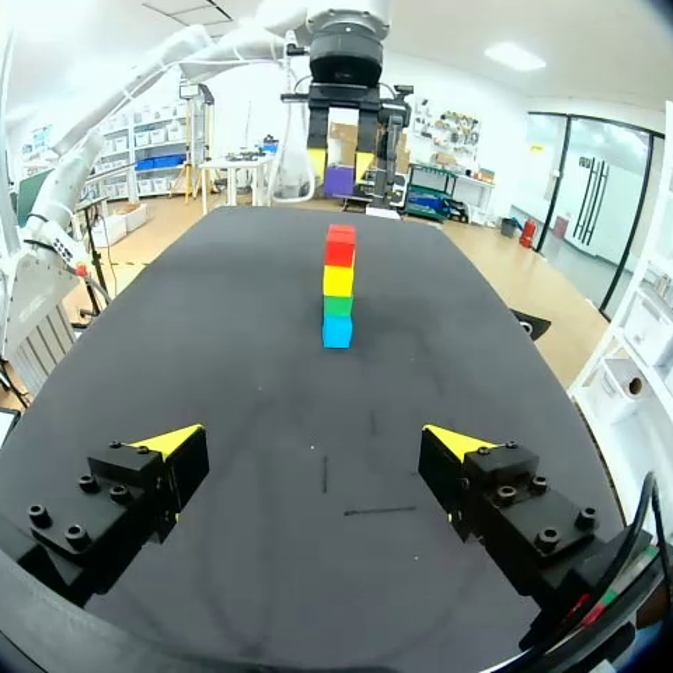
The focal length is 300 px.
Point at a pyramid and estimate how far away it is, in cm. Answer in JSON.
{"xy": [340, 285], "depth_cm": 32.3}
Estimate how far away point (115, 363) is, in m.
0.287
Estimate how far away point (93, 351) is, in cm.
29.6
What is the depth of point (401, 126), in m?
1.979
